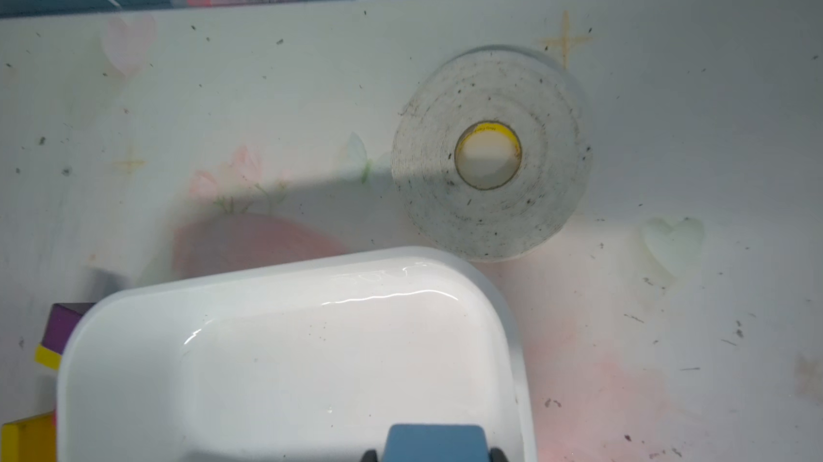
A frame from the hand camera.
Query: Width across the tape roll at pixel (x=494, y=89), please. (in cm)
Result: 12.4
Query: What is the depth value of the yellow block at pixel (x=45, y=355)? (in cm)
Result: 22.7
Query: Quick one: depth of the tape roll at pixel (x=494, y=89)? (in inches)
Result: 8.5
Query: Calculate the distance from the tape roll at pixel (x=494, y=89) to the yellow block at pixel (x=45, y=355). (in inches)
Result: 13.9
